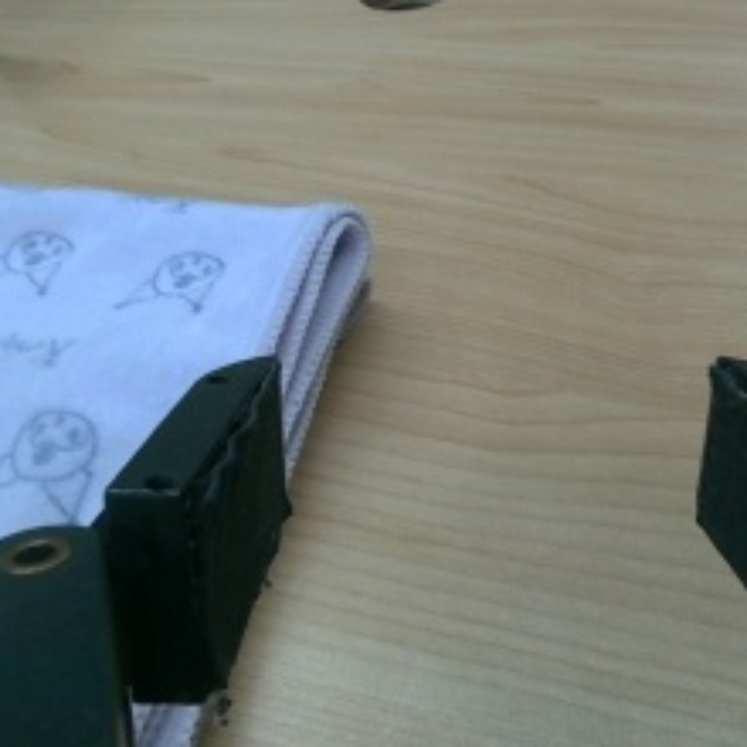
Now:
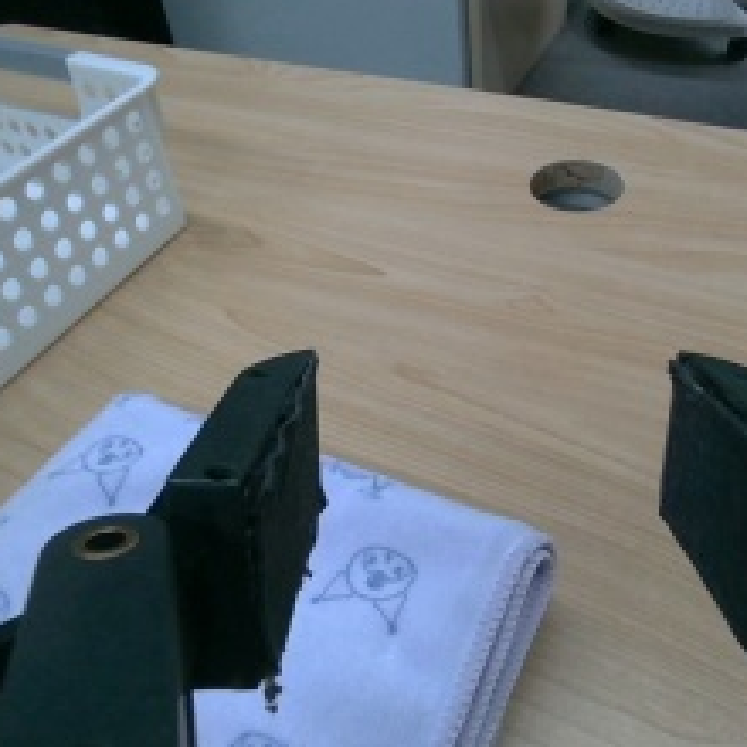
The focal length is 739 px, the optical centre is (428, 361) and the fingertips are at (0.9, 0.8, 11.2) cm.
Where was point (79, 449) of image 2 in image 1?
out of view
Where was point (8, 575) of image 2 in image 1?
out of view
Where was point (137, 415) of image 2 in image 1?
out of view
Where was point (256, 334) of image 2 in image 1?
[75, 143]
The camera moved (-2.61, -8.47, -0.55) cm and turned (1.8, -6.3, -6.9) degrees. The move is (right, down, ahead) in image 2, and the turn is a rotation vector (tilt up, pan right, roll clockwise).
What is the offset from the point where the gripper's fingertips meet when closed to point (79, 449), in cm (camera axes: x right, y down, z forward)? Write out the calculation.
Match in image 1: out of view, so can't triangulate
Depth ~ 25.1 cm
Right of the camera = (x - centre x) * depth / focal length = (79 - 428) * 25.1 / 739 = -11.9 cm
Down from the camera = (y - centre y) * depth / focal length = (449 - 361) * 25.1 / 739 = 3.0 cm
Offset = (right, down, depth) - fingertips = (-11.9, 3.0, 25.1) - (0.9, 0.8, 11.2) = (-12.8, 2.2, 13.9) cm
If I closed now, would that point be between the fingertips? no
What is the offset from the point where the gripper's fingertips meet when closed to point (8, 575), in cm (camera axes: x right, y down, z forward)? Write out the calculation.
Match in image 1: out of view, so can't triangulate
Depth ~ 22.0 cm
Right of the camera = (x - centre x) * depth / focal length = (8 - 428) * 22.0 / 739 = -12.5 cm
Down from the camera = (y - centre y) * depth / focal length = (575 - 361) * 22.0 / 739 = 6.4 cm
Offset = (right, down, depth) - fingertips = (-12.5, 6.4, 22.0) - (0.9, 0.8, 11.2) = (-13.4, 5.6, 10.8) cm
If I closed now, would that point be between the fingertips? no
